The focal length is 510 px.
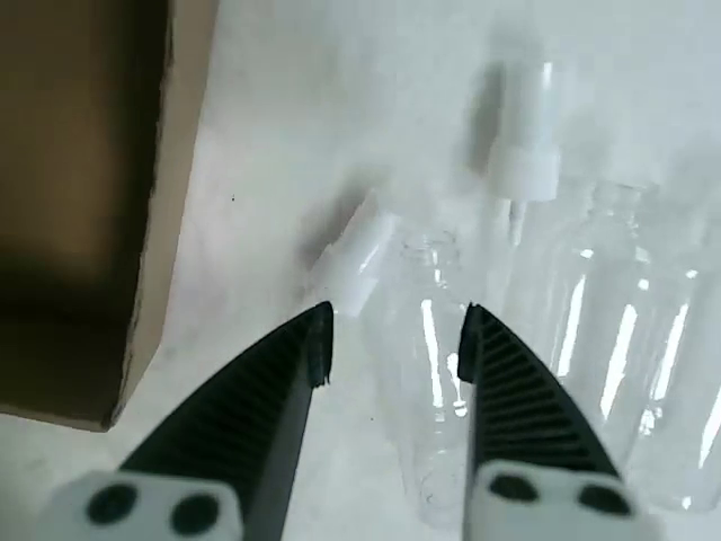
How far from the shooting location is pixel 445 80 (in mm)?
181

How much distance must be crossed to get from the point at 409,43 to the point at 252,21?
0.174 feet

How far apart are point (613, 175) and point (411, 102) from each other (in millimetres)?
81

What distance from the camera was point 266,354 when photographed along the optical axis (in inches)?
4.61

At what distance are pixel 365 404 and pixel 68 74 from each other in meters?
0.164

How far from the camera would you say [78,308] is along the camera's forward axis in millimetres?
192

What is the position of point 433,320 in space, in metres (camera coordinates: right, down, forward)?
(0.026, 0.020, 0.206)

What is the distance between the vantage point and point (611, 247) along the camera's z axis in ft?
0.655

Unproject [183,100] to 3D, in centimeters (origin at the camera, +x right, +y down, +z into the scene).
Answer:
(-5.5, -5.0, 15.0)

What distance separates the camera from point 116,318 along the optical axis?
195 millimetres

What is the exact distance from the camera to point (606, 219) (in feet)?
0.643

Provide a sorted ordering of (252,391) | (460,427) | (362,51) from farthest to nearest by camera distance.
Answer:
(460,427) > (362,51) > (252,391)

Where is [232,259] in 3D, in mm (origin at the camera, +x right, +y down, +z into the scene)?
(-52, -4, 194)

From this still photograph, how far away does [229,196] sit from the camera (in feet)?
0.612

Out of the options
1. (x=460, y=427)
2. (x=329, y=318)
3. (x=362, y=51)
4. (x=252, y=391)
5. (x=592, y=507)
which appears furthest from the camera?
(x=460, y=427)

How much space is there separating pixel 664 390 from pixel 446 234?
121 millimetres

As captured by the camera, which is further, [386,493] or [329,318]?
[386,493]

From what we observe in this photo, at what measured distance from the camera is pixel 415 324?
0.206 meters

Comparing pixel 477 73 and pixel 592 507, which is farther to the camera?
pixel 477 73

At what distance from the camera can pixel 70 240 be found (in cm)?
18.6

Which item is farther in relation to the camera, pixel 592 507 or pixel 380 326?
pixel 380 326

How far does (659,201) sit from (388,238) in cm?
10.5

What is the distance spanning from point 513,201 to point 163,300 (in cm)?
13.4
